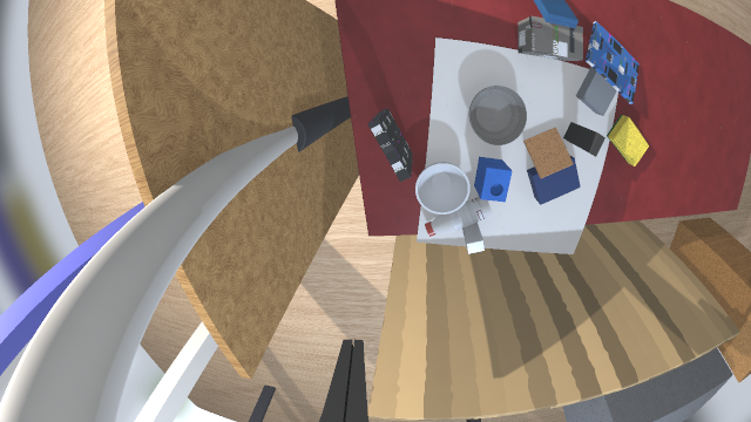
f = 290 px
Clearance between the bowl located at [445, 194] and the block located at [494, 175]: 1.8 centimeters
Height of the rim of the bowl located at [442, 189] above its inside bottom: 4.6 centimeters
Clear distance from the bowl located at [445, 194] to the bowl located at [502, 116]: 6.6 centimeters
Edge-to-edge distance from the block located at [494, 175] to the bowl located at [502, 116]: 3.6 centimeters
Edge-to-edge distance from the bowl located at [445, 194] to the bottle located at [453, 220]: 0.8 centimeters
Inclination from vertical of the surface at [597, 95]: 90 degrees
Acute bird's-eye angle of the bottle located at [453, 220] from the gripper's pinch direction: 30 degrees
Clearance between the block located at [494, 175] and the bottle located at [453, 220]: 0.9 centimeters
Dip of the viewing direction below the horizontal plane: 62 degrees
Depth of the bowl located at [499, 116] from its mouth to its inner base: 3.6 centimeters
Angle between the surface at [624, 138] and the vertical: 89 degrees
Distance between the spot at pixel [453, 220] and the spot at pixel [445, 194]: 5.8 centimeters
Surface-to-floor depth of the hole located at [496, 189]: 1.0 centimeters
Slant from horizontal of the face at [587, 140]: 89 degrees
